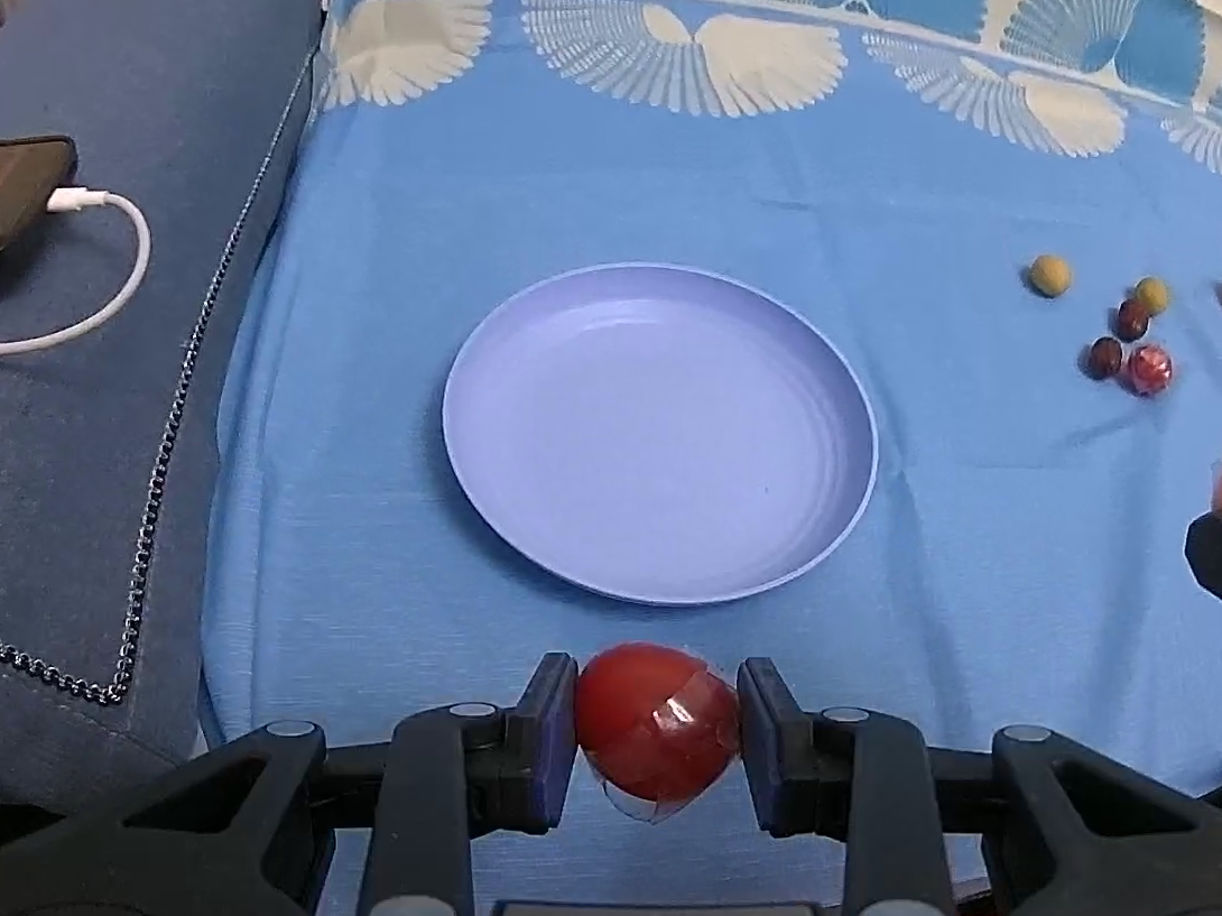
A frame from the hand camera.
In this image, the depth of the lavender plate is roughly 39.6 centimeters.
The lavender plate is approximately 20.1 centimeters in width.
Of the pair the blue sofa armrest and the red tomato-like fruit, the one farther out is the blue sofa armrest.
